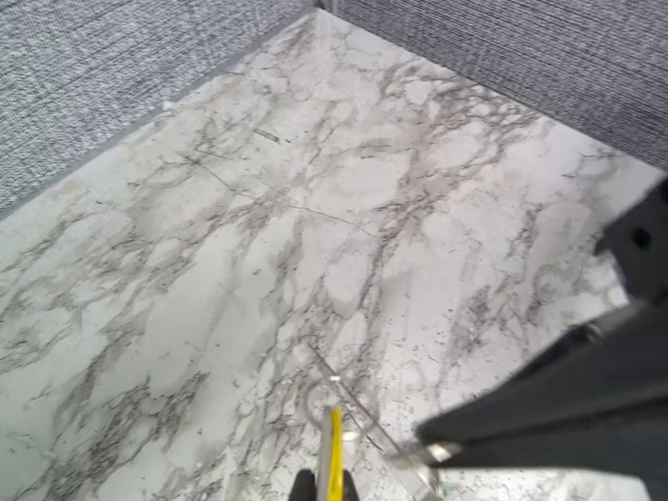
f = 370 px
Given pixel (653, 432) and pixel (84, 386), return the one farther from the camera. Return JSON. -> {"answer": "pixel (84, 386)"}
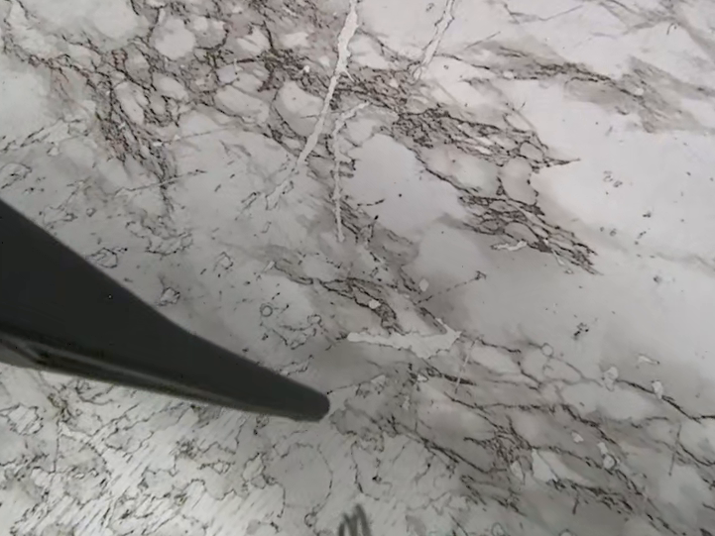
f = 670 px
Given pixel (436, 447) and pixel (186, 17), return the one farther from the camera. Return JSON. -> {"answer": "pixel (186, 17)"}
